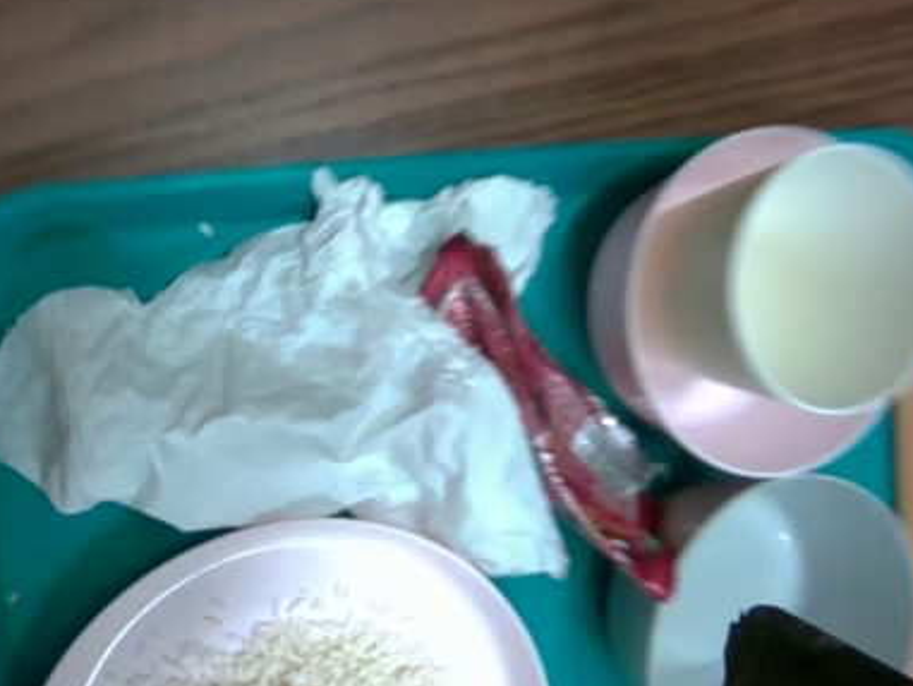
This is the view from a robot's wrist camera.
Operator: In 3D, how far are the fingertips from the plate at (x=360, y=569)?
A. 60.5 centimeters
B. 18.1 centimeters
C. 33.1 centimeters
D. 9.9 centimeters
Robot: B
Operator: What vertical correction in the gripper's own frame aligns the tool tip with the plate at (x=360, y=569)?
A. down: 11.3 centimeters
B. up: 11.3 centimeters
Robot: A
